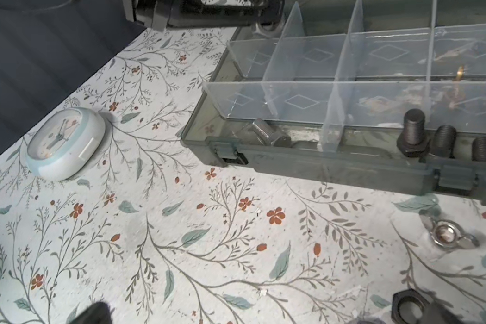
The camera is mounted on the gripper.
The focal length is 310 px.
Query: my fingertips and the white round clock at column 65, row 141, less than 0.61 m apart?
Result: yes
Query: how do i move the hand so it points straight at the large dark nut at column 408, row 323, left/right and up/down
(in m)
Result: 0.089 right / 0.099 down
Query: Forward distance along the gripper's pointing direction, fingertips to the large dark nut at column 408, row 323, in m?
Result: 0.070
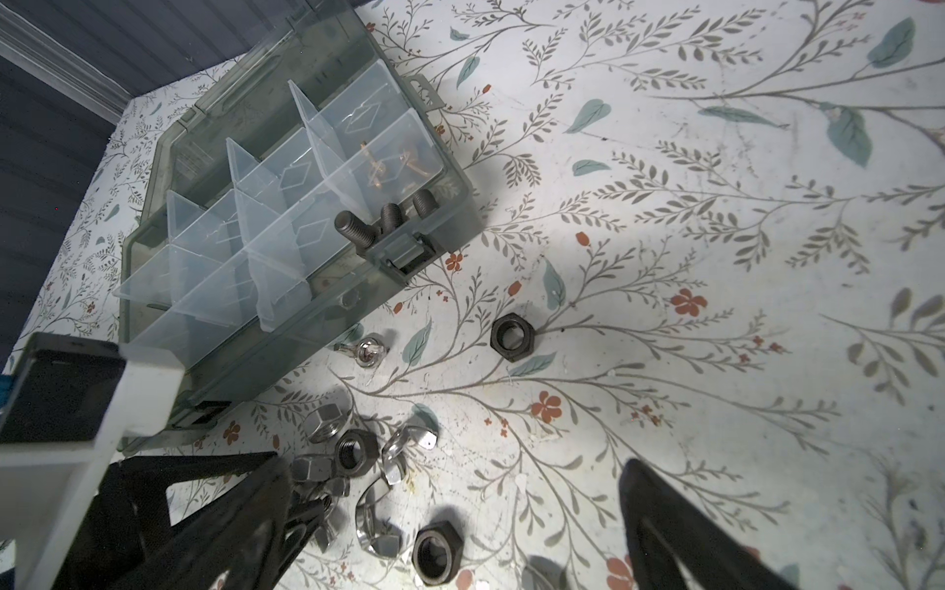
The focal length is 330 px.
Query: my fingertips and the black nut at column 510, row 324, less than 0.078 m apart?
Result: no
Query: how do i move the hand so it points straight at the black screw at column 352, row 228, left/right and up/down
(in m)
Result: 0.075 left / 0.020 up
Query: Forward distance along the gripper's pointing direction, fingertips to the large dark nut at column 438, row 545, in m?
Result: 0.041
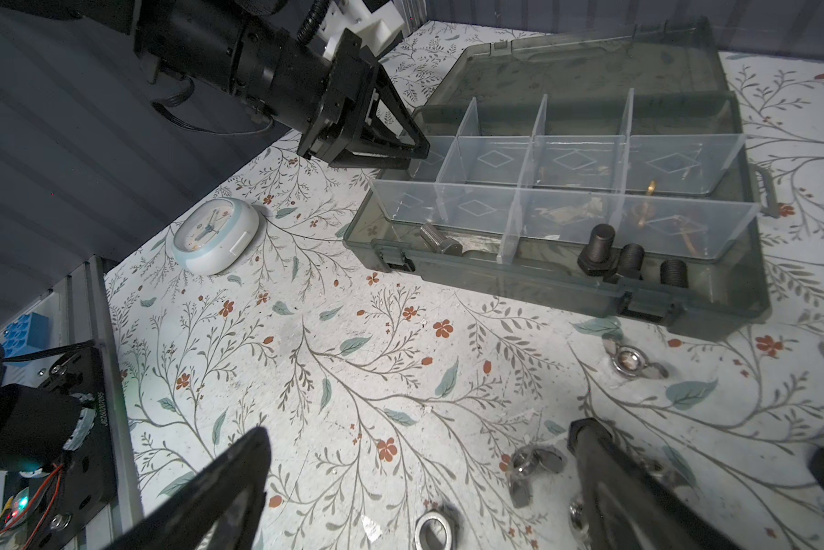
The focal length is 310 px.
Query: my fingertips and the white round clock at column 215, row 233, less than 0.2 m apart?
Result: no
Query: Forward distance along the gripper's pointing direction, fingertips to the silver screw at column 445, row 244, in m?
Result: 0.202
